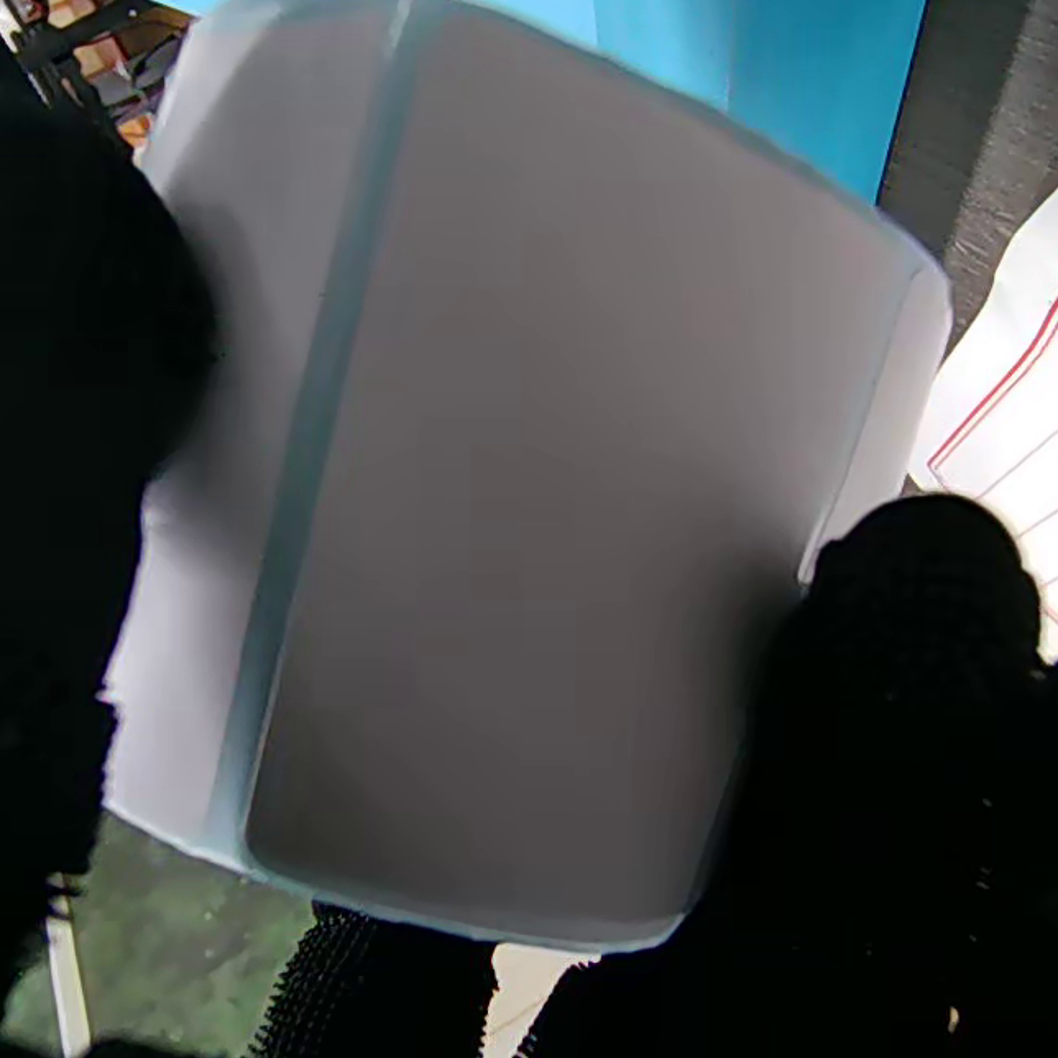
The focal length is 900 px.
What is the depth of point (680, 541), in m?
0.089
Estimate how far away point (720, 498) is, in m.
0.089
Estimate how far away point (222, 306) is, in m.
0.082
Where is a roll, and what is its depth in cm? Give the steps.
Position in the image: (526, 465)
Edge pixels: (320, 898), (610, 59)
Size in the image = sqrt((610 - 320)**2 + (898 - 59)**2) = 888 px
Real size ~ 8.3 cm
Depth = focal length * real size / size in the image = 900 * 8.3 / 888 = 8.4 cm
